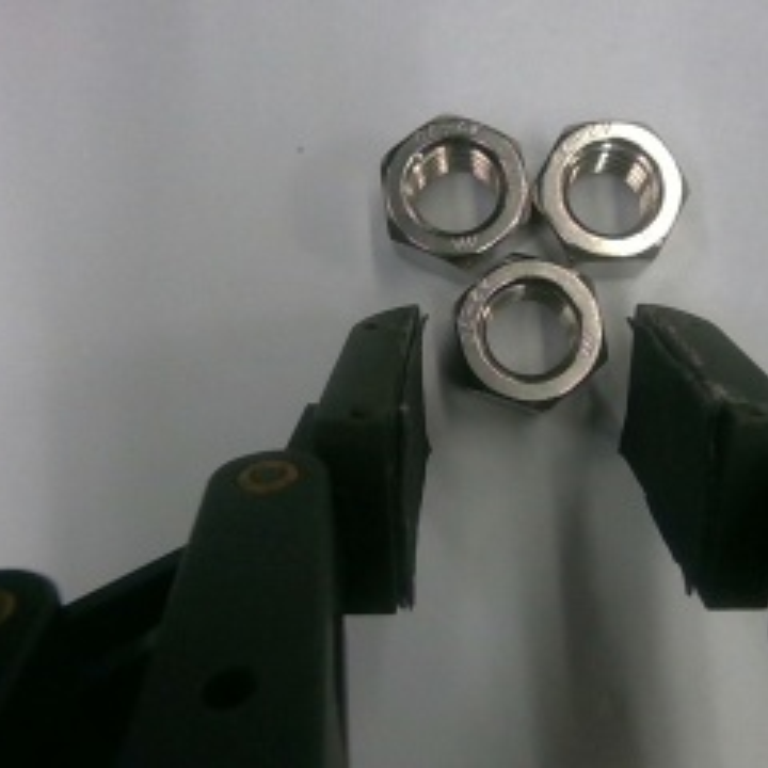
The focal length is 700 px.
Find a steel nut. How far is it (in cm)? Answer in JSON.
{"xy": [452, 145], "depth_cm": 10.0}
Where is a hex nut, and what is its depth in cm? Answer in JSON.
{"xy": [523, 280], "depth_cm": 10.0}
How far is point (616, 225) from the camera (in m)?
0.111
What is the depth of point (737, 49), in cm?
11.3
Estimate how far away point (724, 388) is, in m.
0.073
